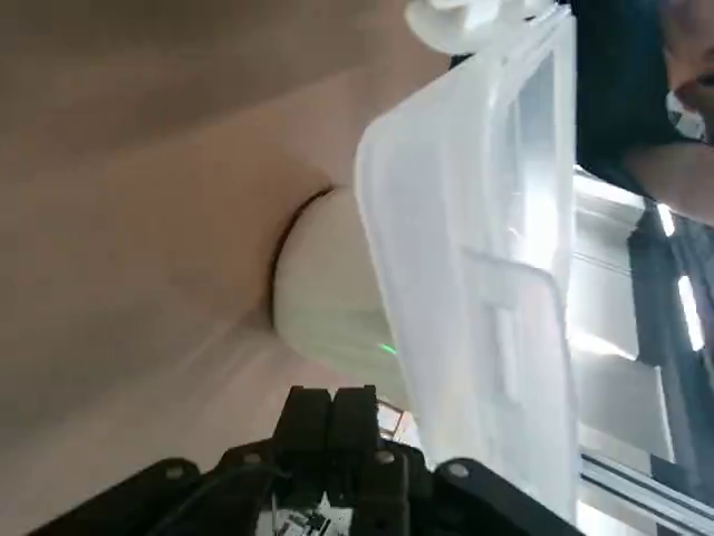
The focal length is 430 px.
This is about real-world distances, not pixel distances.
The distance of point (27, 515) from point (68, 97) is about 16.2 cm.
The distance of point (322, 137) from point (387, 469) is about 23.2 cm.
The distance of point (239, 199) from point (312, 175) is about 7.8 cm.
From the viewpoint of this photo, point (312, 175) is 29.1 cm away.
